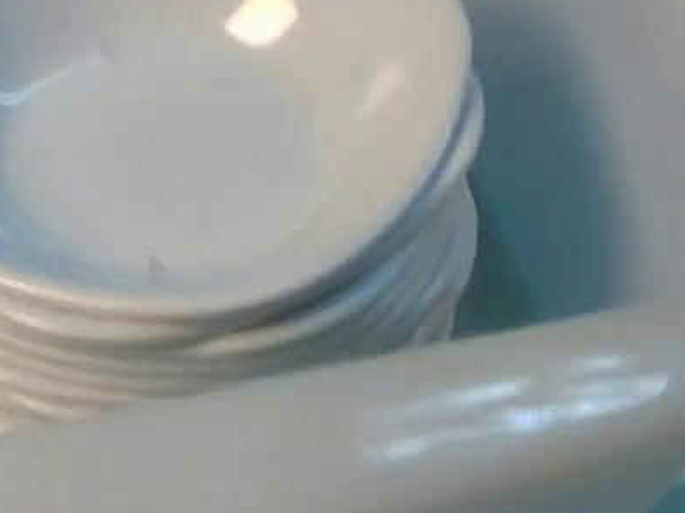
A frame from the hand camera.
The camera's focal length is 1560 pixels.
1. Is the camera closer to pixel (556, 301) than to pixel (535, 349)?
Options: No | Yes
No
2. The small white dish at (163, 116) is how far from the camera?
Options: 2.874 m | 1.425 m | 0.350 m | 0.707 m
0.350 m
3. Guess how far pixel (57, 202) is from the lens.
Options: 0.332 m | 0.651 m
0.332 m
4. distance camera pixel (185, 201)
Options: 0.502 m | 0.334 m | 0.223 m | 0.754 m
0.334 m
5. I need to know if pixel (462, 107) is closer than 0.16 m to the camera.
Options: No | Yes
No
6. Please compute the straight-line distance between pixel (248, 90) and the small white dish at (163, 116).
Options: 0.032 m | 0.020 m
0.020 m
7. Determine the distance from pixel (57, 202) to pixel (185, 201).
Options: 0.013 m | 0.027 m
0.027 m
